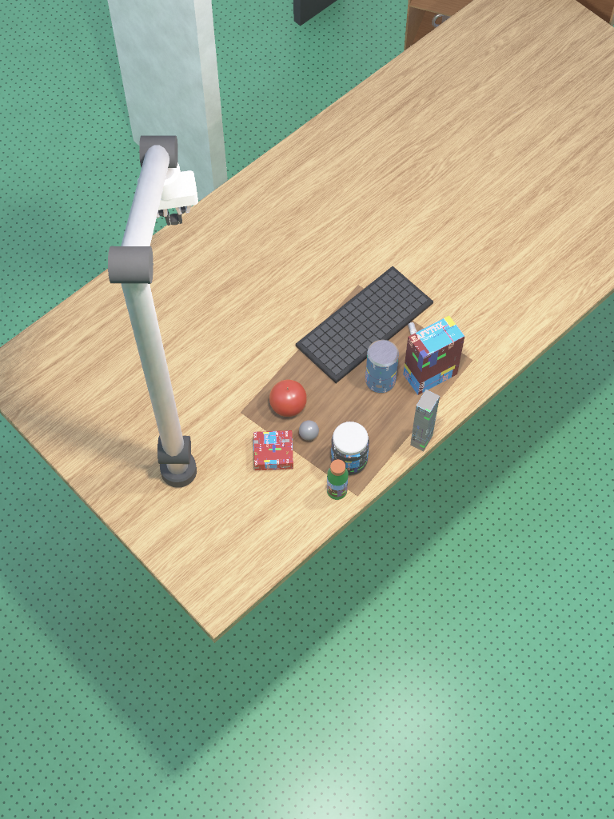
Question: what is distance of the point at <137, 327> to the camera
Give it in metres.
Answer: Its depth is about 2.17 m.

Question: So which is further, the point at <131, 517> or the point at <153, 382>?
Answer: The farther one is the point at <131, 517>.

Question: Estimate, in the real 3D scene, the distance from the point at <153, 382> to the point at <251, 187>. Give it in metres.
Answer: Close to 0.91 m.

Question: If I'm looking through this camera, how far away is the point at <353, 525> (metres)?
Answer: 3.60 m.

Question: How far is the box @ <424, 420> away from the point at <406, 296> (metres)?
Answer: That's roughly 0.39 m.

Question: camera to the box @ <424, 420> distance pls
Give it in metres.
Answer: The camera is 2.67 m from the box @ <424, 420>.

